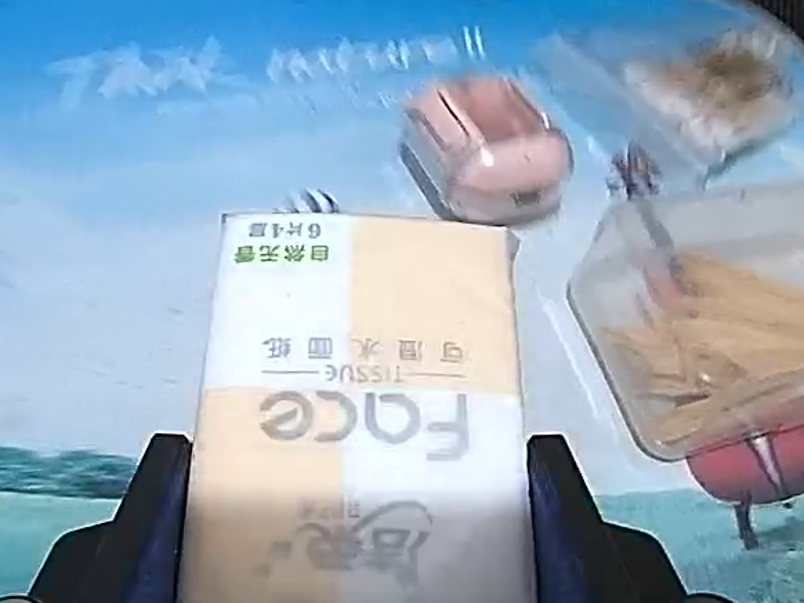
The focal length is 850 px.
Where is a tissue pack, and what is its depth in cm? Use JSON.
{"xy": [361, 409], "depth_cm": 11.3}
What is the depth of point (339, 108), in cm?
27.2
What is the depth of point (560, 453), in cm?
10.8
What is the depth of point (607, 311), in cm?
22.1
